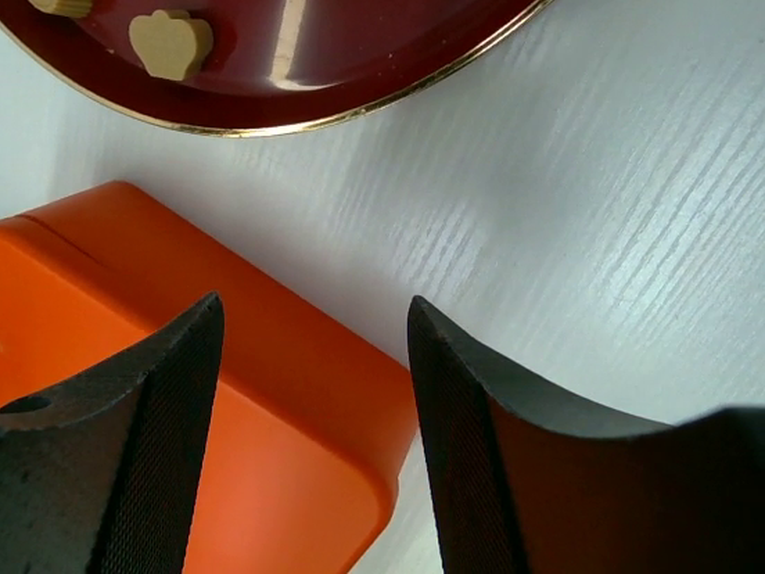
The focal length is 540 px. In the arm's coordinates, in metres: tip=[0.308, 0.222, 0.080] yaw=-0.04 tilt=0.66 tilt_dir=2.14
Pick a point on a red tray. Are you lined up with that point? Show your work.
Red tray: at (338, 11)
Where the gripper would land, going straight down: (387, 234)
Gap right in the picture: about -0.019 m
Gap up in the picture: about 0.078 m
Picture right, in the arm's axes = (cos(yaw), sin(yaw)) = (cos(-0.04), sin(-0.04)) = (0.999, -0.040)
Picture up, in the arm's axes = (-sin(yaw), cos(yaw)) = (0.040, 0.999)
Move = gap right * picture right + gap up * picture up = -0.019 * (0.999, -0.040) + 0.078 * (0.040, 0.999) = (-0.016, 0.079) m
New position = tip + move = (0.308, 0.222) + (-0.016, 0.079) = (0.292, 0.301) m
Distance to move = sqrt((-0.016)^2 + 0.079^2) = 0.081 m
Lined up (within 0.02 m)? 0.081 >= 0.02, so no
